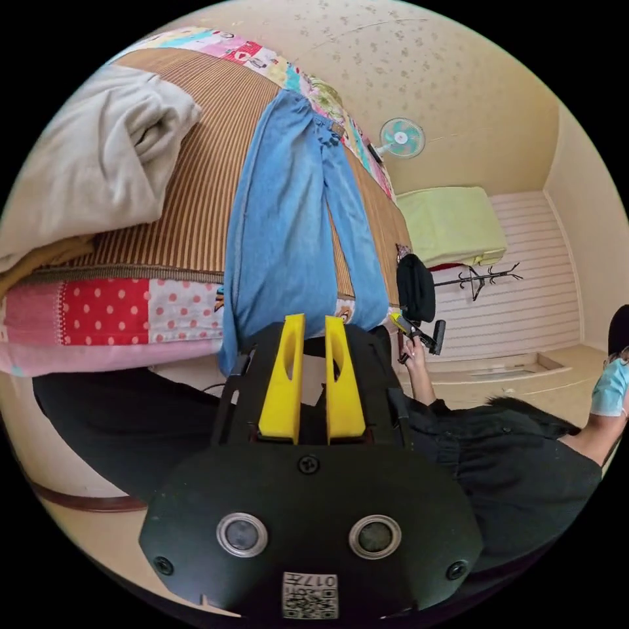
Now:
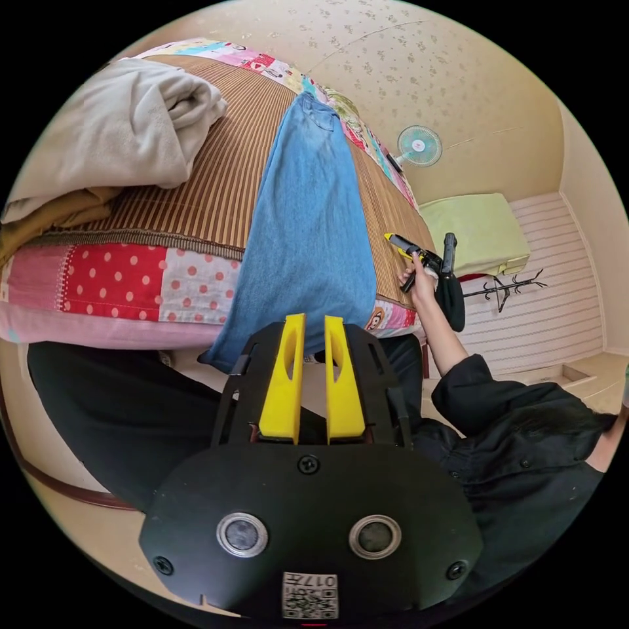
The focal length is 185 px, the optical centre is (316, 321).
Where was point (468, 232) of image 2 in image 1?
[445, 223]
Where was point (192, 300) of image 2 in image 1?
[175, 322]
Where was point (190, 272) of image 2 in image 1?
[171, 299]
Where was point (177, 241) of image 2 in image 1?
[157, 272]
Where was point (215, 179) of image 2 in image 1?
[188, 199]
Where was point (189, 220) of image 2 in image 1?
[165, 249]
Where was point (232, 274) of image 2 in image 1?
[208, 295]
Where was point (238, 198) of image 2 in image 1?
[211, 217]
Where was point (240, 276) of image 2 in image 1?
[215, 296]
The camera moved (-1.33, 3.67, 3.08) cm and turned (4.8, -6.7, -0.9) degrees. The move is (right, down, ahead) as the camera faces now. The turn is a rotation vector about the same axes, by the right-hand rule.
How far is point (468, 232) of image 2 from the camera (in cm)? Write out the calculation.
In image 1: (445, 223)
Lens distortion: too large to triangulate
Depth ≈ 143.4 cm
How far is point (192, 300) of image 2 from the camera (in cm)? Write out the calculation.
In image 1: (175, 322)
Lens distortion: too large to triangulate
Depth ≈ 16.7 cm
